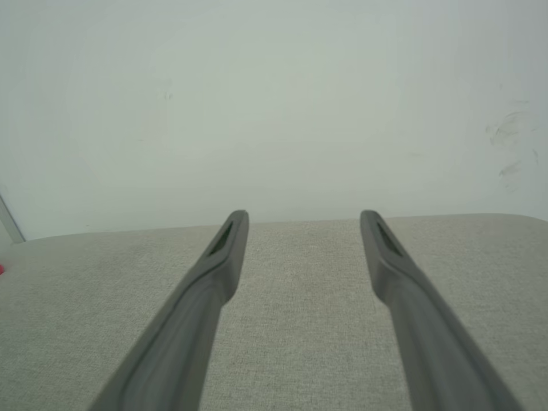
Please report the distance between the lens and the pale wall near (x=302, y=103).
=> 60.5 cm
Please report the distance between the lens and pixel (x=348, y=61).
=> 55.3 cm
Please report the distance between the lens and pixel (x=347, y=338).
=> 25.9 cm
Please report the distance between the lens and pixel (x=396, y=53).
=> 52.9 cm
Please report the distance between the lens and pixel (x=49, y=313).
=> 36.9 cm
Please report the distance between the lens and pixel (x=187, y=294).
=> 7.5 cm
